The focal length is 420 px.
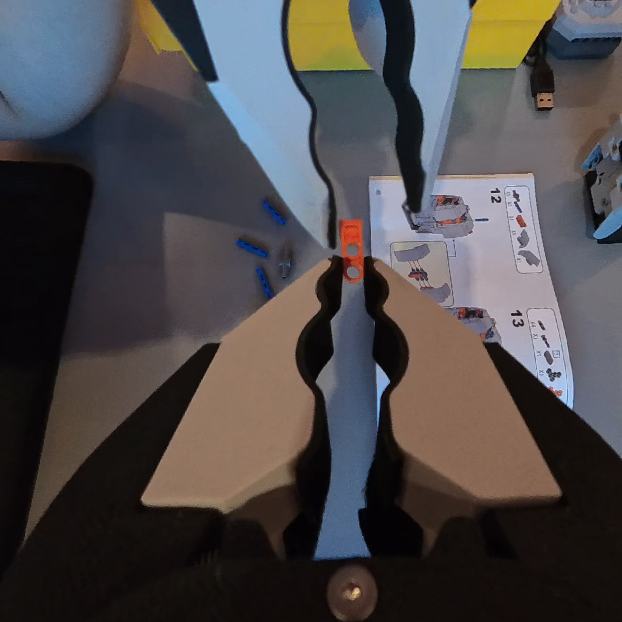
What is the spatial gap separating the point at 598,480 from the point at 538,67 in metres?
0.358

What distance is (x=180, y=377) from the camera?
91 millimetres

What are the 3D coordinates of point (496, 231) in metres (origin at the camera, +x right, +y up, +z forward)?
(0.138, 0.059, 0.292)

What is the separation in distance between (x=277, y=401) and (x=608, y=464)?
0.190 ft

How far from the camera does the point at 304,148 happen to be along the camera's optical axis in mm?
121

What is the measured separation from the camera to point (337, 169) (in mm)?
321

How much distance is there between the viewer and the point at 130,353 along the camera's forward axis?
0.308 metres

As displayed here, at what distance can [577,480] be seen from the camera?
0.063m

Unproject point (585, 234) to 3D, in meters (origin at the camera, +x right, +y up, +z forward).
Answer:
(0.204, 0.057, 0.285)

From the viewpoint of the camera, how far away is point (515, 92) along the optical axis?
0.317 meters

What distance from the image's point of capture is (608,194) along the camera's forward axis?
9.94 inches

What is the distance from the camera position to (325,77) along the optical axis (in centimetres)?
34.0

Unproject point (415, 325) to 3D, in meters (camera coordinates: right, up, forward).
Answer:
(0.026, -0.003, 0.099)

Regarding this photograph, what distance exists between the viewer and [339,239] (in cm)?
30.6
